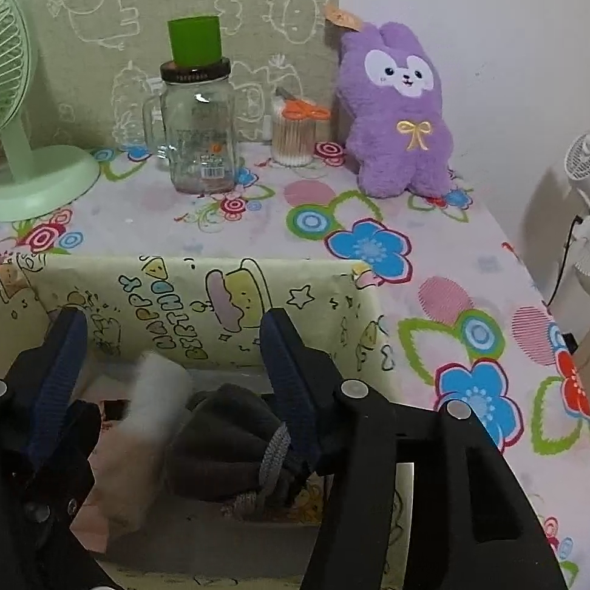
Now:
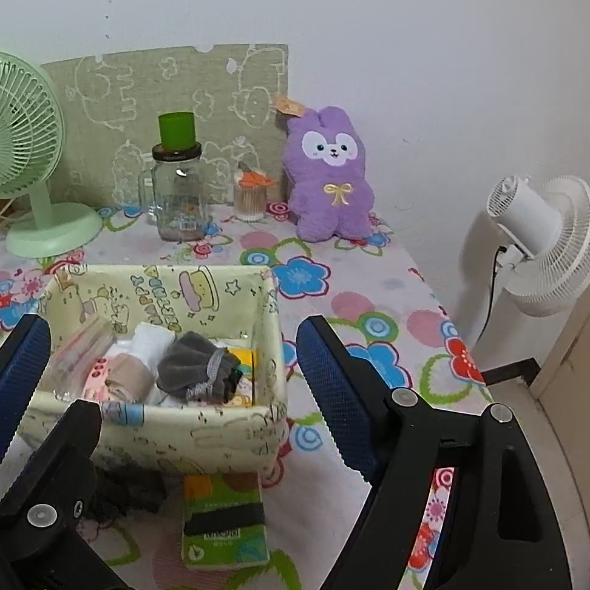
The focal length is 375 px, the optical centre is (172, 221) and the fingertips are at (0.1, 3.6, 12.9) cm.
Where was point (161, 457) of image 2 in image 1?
out of view
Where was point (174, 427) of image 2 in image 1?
out of view
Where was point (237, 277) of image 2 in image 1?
[310, 281]
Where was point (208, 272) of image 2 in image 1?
[258, 271]
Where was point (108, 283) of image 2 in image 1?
[83, 286]
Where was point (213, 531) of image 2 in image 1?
out of view
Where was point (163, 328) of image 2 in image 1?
[178, 366]
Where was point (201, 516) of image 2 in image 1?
out of view
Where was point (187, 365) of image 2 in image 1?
[223, 460]
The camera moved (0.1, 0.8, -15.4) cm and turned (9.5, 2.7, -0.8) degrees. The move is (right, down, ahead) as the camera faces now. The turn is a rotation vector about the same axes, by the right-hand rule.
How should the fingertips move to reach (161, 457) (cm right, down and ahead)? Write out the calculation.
Same point in image 1: out of view, so can't triangulate
Estimated depth: about 21.6 cm
Right of the camera: about -0.7 cm
Down from the camera: about 15.9 cm
From the fingertips = (right, down, depth) - fingertips = (-0.7, 15.9, 21.6) - (0.1, 3.6, 12.9) = (-0.8, 12.3, 8.7) cm
Between the fingers? no
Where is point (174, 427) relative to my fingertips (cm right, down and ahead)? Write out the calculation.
Same point in image 1: out of view, so can't triangulate
Estimated depth: about 19.3 cm
Right of the camera: about 0.1 cm
Down from the camera: about 11.9 cm
From the fingertips = (right, down, depth) - fingertips = (0.1, 11.9, 19.3) - (0.1, 3.6, 12.9) = (0.0, 8.3, 6.4) cm
Between the fingers? no
